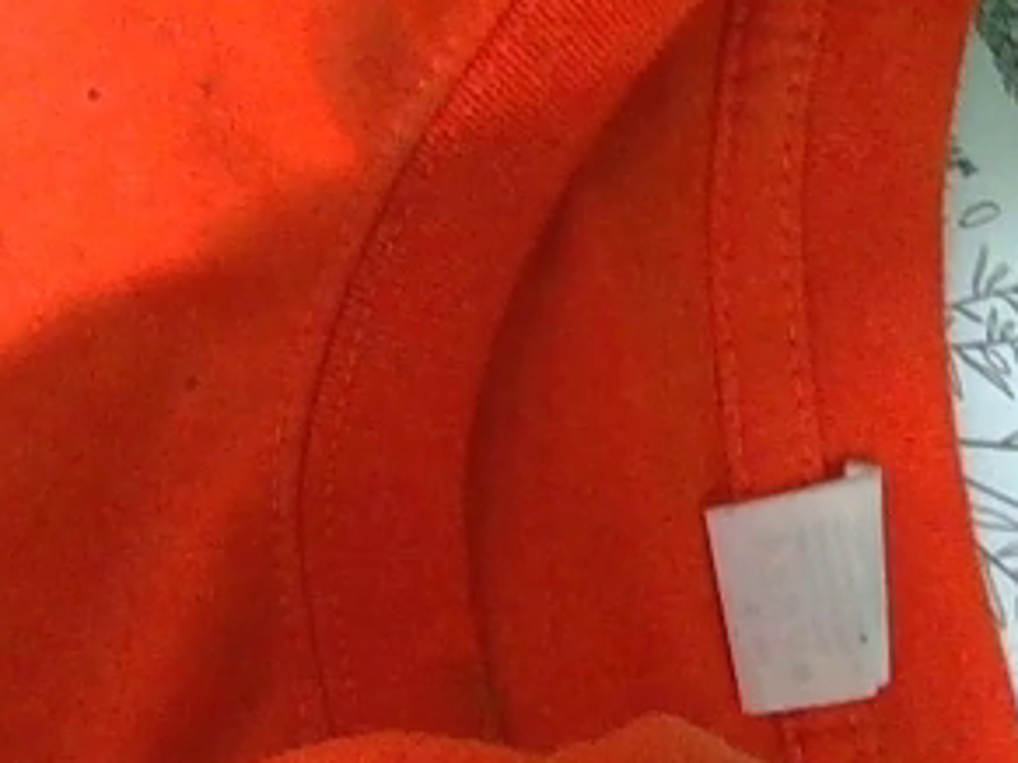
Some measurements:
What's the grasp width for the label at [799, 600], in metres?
0.020 metres
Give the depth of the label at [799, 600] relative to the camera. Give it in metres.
0.165 metres
